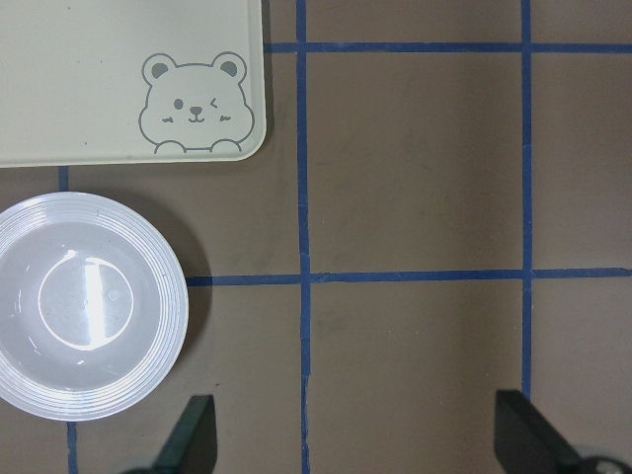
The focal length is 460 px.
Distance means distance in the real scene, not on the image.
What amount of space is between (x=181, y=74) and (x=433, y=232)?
12.02 inches

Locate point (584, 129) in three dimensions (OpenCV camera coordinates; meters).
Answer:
(0.282, -0.114, 0.485)

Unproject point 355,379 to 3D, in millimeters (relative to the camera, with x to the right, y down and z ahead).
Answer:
(39, 152, 488)

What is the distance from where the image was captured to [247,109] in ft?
1.537

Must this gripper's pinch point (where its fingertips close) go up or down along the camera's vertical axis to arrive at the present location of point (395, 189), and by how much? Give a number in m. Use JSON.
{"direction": "up", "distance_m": 0.108}

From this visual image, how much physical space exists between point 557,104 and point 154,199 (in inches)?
17.01

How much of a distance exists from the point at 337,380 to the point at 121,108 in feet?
1.174

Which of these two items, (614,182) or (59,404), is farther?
(614,182)

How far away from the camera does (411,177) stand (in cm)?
48.1

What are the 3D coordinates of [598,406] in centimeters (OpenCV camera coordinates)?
(30.8, 18.6, 50.0)

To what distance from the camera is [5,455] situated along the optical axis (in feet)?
1.570

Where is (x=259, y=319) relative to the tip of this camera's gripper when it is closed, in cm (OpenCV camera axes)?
(-7.3, 2.9, 32.1)

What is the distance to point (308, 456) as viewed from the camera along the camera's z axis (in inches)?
19.30

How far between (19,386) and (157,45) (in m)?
0.364

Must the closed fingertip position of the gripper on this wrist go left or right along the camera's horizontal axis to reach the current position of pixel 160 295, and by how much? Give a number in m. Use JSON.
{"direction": "left", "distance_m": 0.166}

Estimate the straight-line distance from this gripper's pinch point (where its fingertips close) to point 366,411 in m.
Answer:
0.357

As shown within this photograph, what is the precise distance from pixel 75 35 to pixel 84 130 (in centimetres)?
9.6

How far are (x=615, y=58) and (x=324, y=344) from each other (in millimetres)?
432

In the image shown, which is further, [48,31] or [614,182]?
[614,182]

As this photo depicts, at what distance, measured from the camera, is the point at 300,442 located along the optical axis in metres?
0.489

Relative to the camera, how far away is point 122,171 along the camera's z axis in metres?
0.468

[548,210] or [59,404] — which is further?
[548,210]

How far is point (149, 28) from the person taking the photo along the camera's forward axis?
0.461m

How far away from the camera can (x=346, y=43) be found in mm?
472

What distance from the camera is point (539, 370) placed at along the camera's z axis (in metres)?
0.496
